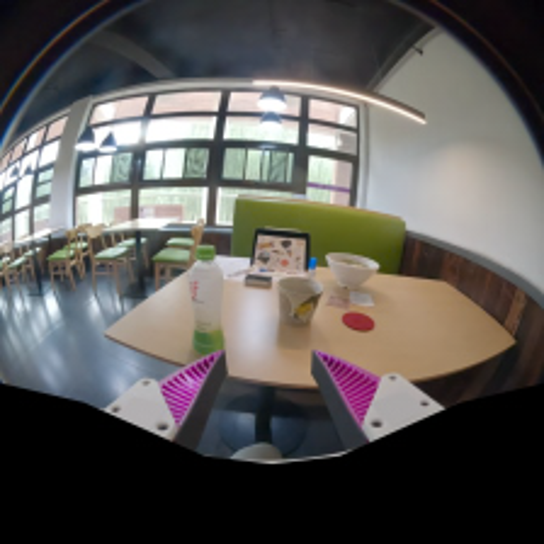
the spot at pixel (195, 302) range from camera:
33 centimetres
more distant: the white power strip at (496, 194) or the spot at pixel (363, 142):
No white power strip visible
white patterned cup (x, y):
(297, 297)
white bowl-like cup (x, y):
(353, 273)
farther from camera (the spot at pixel (445, 273) vs the spot at pixel (146, 312)):
The spot at pixel (445, 273)
